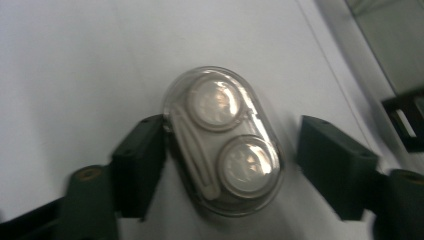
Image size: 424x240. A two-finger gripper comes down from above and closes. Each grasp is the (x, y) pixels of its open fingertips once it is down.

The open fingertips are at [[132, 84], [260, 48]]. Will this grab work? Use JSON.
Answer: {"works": false, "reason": "slips"}

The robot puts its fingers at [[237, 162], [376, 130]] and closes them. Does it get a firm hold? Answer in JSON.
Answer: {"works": false, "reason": "finger_hits_object"}

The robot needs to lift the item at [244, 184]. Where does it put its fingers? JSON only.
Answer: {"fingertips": [[155, 164], [287, 120]]}

